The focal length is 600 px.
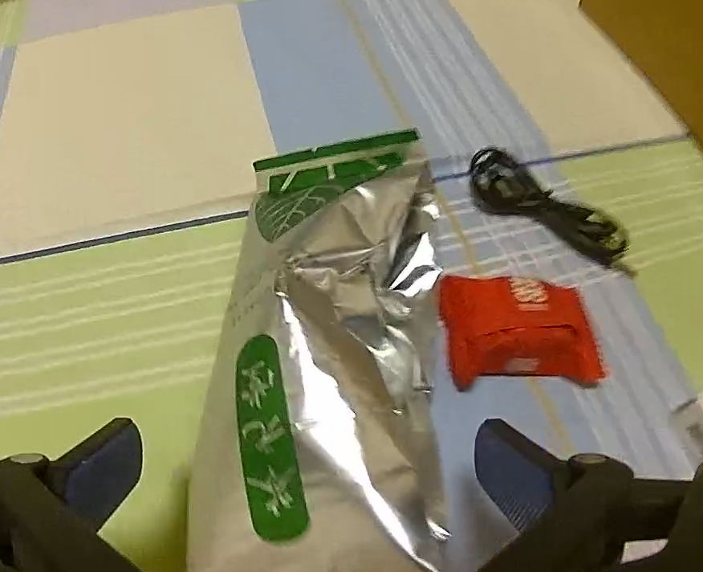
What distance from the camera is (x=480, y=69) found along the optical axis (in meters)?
0.341

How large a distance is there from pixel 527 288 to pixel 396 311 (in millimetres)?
114

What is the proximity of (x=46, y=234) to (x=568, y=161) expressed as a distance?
0.267m

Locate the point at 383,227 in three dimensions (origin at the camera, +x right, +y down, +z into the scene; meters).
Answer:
(0.007, -0.013, 0.136)

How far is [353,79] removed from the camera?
1.060 feet

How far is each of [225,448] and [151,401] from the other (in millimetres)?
106

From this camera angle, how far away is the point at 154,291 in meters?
0.239

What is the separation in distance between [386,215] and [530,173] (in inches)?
6.49

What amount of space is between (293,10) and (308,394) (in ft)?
1.016

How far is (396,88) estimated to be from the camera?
0.322 meters

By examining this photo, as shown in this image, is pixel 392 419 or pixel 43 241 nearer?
pixel 392 419

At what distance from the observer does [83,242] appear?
0.813ft

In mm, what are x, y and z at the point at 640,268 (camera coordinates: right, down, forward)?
(143, -8, 272)

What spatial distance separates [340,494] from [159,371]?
5.04 inches

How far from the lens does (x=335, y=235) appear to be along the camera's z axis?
133mm

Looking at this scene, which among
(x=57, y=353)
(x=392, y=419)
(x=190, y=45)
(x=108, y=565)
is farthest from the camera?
(x=190, y=45)

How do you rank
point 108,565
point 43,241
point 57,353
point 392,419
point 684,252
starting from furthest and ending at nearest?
1. point 684,252
2. point 43,241
3. point 57,353
4. point 392,419
5. point 108,565

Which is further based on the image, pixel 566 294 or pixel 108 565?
pixel 566 294

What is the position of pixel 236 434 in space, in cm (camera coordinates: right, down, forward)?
(-2.3, 3.0, 11.9)

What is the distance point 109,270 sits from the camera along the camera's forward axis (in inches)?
9.54

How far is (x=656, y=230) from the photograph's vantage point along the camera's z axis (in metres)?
0.287

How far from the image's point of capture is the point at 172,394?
0.708 ft
